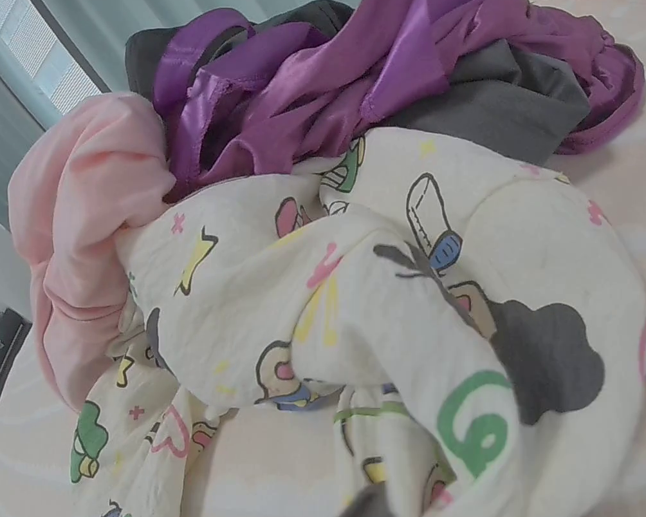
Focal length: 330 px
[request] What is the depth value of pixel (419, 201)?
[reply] About 117 millimeters.
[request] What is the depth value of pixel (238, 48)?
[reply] About 163 millimeters.
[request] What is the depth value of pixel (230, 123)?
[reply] About 151 millimeters.
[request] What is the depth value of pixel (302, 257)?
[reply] About 108 millimeters.
